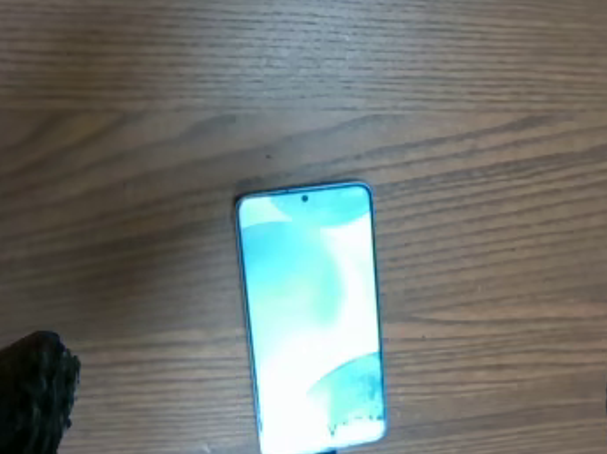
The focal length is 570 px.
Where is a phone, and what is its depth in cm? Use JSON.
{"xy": [307, 238], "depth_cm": 31.1}
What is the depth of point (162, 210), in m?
0.300
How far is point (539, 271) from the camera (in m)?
0.360
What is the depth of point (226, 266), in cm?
31.2
